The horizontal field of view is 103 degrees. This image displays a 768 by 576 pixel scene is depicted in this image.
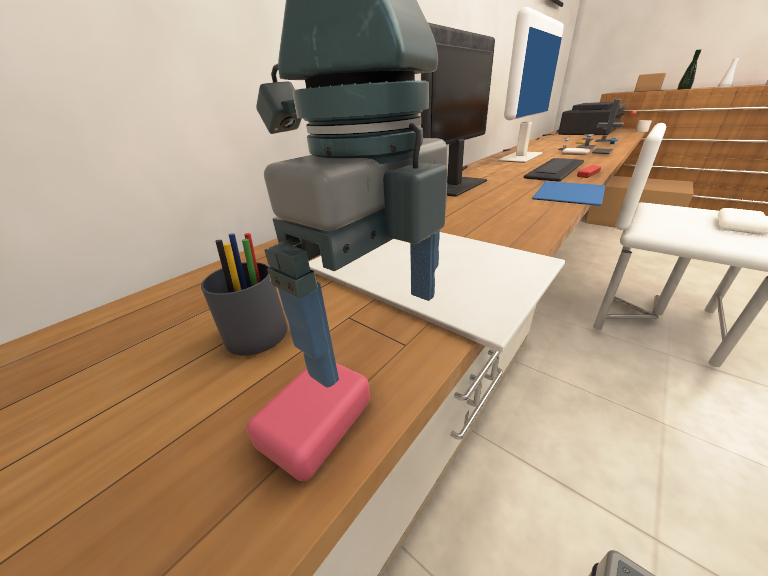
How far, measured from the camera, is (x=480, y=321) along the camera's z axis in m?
0.525

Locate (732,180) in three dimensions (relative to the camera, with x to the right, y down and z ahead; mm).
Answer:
(2883, -889, 2547)

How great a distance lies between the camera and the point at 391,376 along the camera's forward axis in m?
0.452

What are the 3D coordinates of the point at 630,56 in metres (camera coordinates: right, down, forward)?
(2.402, -2.256, 3.001)

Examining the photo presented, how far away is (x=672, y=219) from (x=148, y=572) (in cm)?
200.9

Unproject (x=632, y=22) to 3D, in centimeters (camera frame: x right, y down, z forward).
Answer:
(233.9, -249.9, 289.8)

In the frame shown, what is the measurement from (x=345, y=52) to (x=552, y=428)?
1367mm

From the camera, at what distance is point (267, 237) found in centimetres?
115.2

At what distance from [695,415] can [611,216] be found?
2.086 metres

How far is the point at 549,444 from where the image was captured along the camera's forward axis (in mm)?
1104

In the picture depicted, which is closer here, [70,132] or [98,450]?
[98,450]

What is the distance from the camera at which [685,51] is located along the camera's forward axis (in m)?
2.775

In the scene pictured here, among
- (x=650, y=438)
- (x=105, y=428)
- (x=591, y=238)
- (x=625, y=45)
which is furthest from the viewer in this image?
(x=625, y=45)

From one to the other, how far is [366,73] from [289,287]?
0.340 ft

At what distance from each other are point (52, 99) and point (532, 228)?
1196 millimetres

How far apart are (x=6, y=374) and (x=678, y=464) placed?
1733 mm

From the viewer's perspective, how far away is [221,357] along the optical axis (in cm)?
50.7

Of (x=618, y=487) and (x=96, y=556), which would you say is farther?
(x=618, y=487)

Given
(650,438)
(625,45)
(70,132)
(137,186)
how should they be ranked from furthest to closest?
1. (625,45)
2. (650,438)
3. (137,186)
4. (70,132)

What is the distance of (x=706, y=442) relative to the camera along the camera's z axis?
107.9 centimetres

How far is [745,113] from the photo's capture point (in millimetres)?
2358

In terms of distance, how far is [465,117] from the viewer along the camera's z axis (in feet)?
4.050

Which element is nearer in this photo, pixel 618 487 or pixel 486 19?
pixel 618 487
